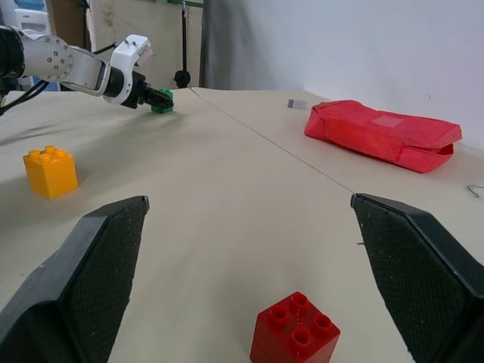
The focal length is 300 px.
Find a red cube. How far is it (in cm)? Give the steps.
Location: (293, 333)
Edges: (255, 327), (336, 327)
Apparent size = 336 - 255 = 81 px
Actual size ≈ 4.2 cm
Distance = focal length * actual size / apparent size = 300 * 4.2 / 81 = 15.6 cm
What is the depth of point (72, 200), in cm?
30.7
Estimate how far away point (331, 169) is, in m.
0.432
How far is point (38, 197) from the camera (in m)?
0.306
